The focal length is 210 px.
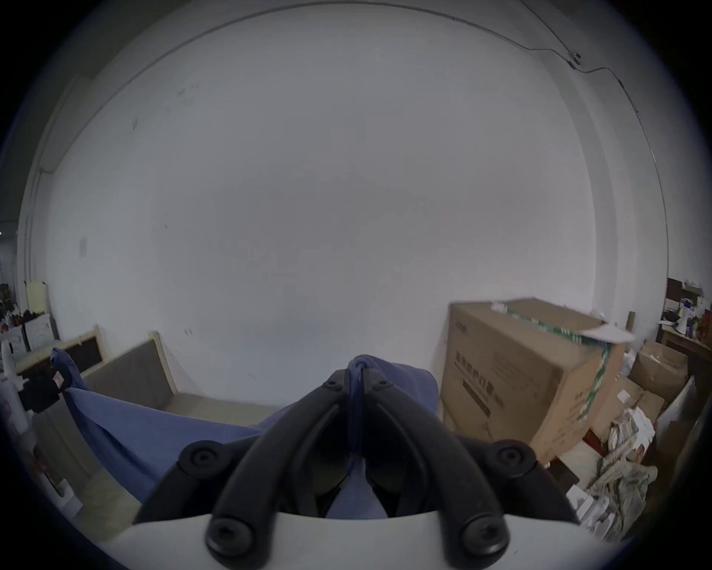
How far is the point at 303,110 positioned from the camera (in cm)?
71.4

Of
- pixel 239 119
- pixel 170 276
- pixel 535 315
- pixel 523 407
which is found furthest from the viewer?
pixel 170 276

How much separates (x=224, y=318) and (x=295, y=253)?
1.481 feet

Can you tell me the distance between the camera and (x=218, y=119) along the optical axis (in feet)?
2.273

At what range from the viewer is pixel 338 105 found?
2.345 feet

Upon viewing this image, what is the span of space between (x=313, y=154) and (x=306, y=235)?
13.56 inches

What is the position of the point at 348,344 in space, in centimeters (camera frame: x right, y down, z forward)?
(-3.3, 25.0, 87.1)

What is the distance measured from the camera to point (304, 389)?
2.946ft

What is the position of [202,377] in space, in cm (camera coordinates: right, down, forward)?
(-82.9, 49.9, 87.6)

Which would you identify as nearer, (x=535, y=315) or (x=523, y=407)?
(x=523, y=407)

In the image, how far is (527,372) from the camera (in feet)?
1.297

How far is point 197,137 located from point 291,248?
2.688 ft

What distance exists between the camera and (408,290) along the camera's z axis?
2.770ft

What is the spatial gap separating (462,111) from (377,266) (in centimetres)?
89.9

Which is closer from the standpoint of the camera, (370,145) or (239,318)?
(370,145)

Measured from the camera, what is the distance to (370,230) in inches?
31.59

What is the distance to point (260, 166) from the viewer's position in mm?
747

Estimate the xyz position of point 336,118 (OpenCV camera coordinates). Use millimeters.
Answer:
(-84, -711, 726)

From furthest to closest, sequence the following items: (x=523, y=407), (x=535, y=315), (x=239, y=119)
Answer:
(x=239, y=119), (x=535, y=315), (x=523, y=407)

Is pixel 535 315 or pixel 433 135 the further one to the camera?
pixel 433 135

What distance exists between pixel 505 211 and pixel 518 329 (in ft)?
1.940

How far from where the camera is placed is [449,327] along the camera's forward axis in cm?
88.2

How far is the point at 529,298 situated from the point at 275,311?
122.7 cm
